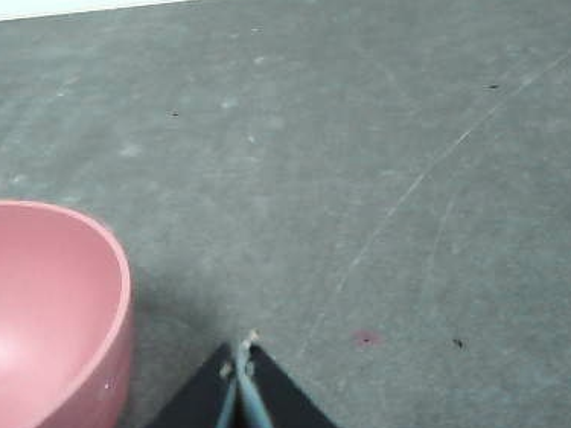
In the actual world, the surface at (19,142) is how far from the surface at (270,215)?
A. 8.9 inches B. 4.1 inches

A.

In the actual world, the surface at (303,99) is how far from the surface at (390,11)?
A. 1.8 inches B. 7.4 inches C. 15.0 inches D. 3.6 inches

B.

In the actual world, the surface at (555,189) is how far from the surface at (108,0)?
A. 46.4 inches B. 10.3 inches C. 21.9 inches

C.

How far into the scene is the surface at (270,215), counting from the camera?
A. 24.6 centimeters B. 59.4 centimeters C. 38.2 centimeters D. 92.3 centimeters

C.

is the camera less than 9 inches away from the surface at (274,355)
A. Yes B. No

B.

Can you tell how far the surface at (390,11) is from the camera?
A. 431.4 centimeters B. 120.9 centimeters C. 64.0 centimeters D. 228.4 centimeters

C.

